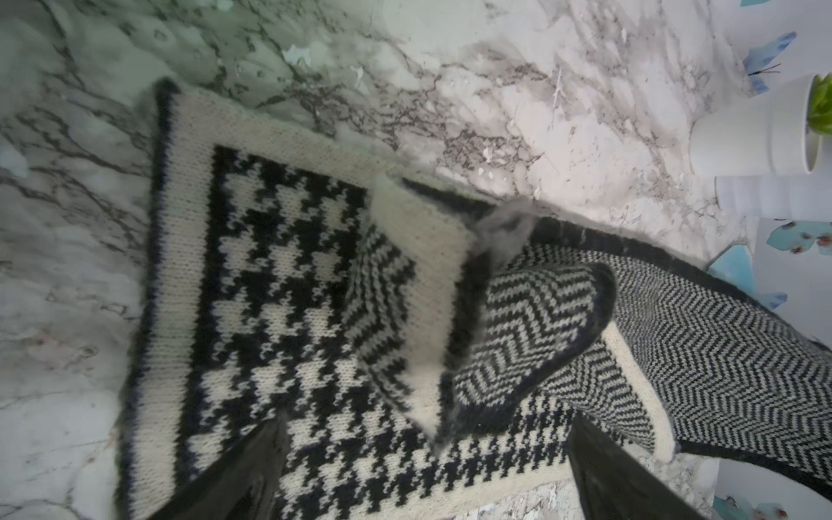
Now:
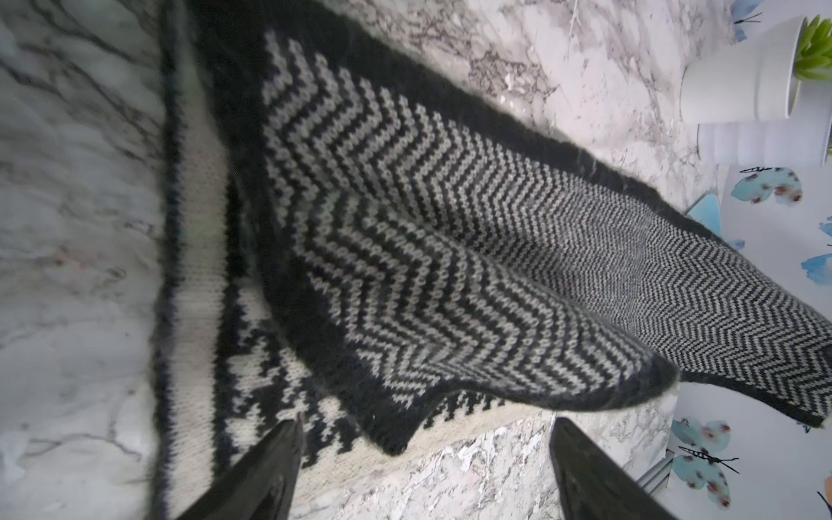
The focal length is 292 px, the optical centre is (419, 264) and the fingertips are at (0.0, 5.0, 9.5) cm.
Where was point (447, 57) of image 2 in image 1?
[420, 139]
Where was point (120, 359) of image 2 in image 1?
[84, 428]
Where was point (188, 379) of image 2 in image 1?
[151, 457]
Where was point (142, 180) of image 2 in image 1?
[121, 268]
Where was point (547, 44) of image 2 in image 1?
[528, 118]
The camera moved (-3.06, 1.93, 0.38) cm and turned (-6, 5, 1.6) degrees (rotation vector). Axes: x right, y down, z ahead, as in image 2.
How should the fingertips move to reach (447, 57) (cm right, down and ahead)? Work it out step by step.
Match in image 1: (420, 139)
Lens distortion: small
With the camera's turn undone = (420, 139) rotated by (6, -5, -1.6) degrees = (390, 101)
Shift in x = 390 - 447 = -57 px
Pixels from centre = 390 - 419 = -29 px
Depth = (focal length × move right - pixels from centre × move ahead) / shift = (292 × (-3.06) - (-29) × 0.38) / (-57) = (-893.52 - (-11.02)) / (-57) = -882.5 / (-57) = 15.5 cm
Right of the camera ≈ 1.5 cm
Down from the camera ≈ -10.3 cm
Offset = (right, down, depth) - fingertips = (1.5, -10.3, 15.5) - (0.0, 5.0, 9.5) = (1.5, -15.3, 6.0) cm
If I closed now, would that point be between the fingertips? no
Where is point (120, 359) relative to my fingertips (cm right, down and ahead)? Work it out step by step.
Match in image 1: (84, 428)
Lens distortion: small
With the camera's turn undone = (84, 428) rotated by (6, -5, -1.6) degrees = (45, 415)
Shift in x = 45 - 120 = -75 px
Pixels from centre = 45 - 419 = -374 px
Depth = (focal length × move right - pixels from centre × move ahead) / shift = (292 × (-3.06) - (-374) × 0.38) / (-75) = (-893.52 - (-142.12)) / (-75) = -751.4 / (-75) = 10.0 cm
Right of the camera ≈ -10.3 cm
Down from the camera ≈ 3.0 cm
Offset = (right, down, depth) - fingertips = (-10.3, 3.0, 10.0) - (0.0, 5.0, 9.5) = (-10.3, -2.0, 0.5) cm
If I closed now, would that point be between the fingertips? no
